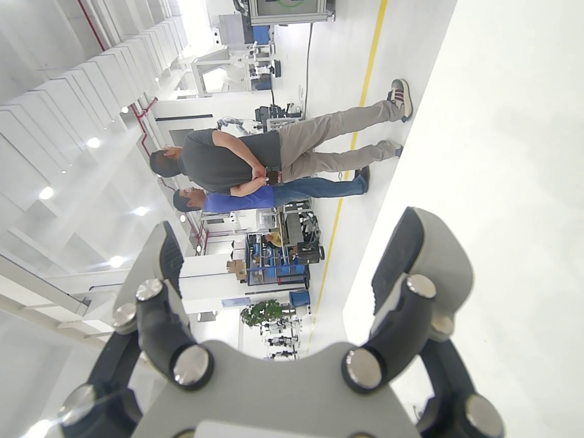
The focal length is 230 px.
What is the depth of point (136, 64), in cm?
351.0
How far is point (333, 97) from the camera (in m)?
2.73
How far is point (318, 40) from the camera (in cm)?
305.0
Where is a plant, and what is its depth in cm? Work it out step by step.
Location: (268, 310)
Endpoints: (241, 318), (281, 306)
Size in pixels = √((281 − 241)² + (318 − 306)²) = 42 px
True size ≈ 111.0 cm
Distance from the camera = focal length × true size / size in pixels = 230 × 111.0 / 42 = 607.9 cm
